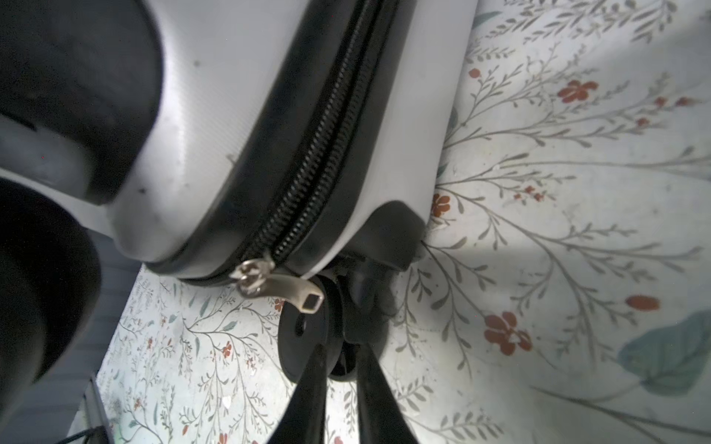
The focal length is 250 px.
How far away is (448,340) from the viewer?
13.5 cm

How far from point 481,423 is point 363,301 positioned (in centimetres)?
7.4

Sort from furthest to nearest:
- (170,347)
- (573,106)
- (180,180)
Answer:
1. (170,347)
2. (573,106)
3. (180,180)

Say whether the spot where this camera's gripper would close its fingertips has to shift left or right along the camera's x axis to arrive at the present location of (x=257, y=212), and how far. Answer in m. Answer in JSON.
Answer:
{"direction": "left", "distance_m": 0.024}

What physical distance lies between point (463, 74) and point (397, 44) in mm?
119

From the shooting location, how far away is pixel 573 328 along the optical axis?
106mm

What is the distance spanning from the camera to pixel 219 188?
65 mm

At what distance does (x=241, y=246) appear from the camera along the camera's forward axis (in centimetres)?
7.5

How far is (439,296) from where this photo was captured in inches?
5.71

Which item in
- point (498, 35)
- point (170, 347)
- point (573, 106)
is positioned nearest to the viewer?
point (573, 106)

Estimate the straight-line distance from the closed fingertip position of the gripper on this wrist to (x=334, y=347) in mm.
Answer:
39

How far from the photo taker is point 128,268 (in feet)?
2.005

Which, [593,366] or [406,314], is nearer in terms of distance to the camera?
[593,366]

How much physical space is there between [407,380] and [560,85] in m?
0.180

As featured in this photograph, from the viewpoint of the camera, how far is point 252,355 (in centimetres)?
23.3

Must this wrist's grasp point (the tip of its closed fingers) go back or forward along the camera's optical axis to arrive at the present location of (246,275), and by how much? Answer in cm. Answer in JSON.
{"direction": "back", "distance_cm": 1.8}

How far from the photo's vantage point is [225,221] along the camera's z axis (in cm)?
6.8

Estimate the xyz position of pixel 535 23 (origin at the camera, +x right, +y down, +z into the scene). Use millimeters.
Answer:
(126, -118, 162)

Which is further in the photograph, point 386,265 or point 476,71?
point 476,71

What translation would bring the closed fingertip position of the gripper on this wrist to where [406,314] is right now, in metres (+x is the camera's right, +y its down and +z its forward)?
(0.040, 0.006, 0.060)

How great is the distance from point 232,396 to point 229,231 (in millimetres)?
234

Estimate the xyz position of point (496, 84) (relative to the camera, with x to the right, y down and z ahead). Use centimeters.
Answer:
(10.3, -8.3, 16.6)

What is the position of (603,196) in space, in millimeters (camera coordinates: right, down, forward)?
(120, -9, 114)

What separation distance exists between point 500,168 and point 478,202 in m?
0.023

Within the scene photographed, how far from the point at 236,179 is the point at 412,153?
8.7 centimetres

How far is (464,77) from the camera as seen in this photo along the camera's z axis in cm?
18.4

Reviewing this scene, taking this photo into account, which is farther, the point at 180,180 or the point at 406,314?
the point at 406,314
